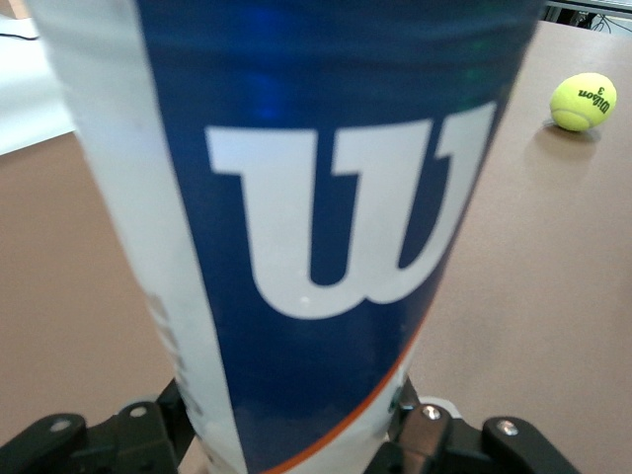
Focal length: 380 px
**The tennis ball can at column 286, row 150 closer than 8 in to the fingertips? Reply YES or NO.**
YES

